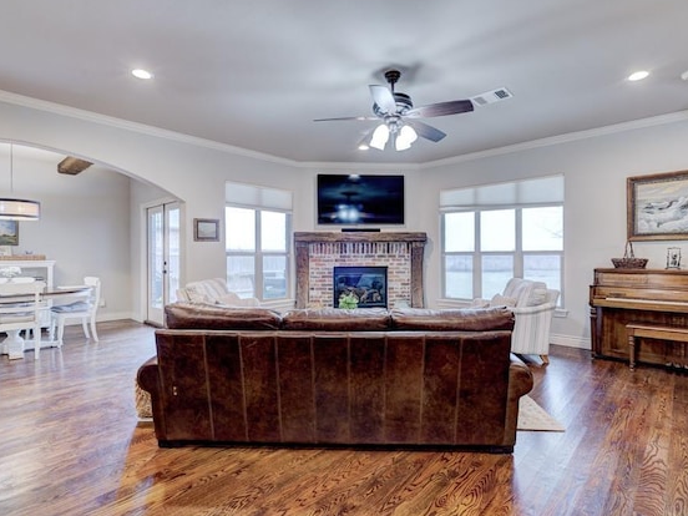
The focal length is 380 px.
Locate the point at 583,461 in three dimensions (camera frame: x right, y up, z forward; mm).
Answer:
(1393, -1180, 2187)

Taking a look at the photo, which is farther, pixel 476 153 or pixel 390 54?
pixel 476 153

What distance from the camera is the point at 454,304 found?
19.7 ft

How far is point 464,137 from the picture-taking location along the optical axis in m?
4.97

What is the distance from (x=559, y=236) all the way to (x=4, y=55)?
600cm

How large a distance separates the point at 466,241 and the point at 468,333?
4024mm

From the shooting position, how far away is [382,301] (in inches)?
249

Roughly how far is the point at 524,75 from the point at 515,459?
2.98 metres

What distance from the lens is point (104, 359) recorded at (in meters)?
4.45

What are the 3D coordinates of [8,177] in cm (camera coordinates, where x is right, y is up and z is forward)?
(-519, 125, 608)

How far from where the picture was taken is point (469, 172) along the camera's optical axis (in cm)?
586

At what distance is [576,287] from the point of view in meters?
4.85

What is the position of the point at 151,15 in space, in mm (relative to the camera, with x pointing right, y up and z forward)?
(-1229, 1553, 2477)

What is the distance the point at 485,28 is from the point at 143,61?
2601 mm

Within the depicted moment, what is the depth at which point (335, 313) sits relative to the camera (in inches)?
94.7

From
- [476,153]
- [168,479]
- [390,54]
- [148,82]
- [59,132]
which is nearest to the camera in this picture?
[168,479]

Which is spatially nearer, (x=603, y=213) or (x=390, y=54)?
(x=390, y=54)

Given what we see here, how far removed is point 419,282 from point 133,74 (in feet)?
15.2

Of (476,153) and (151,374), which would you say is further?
(476,153)

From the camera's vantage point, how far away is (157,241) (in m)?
6.52

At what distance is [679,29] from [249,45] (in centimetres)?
299

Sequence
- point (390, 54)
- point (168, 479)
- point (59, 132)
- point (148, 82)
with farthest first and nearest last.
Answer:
point (59, 132) > point (148, 82) > point (390, 54) > point (168, 479)

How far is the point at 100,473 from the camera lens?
84.9 inches
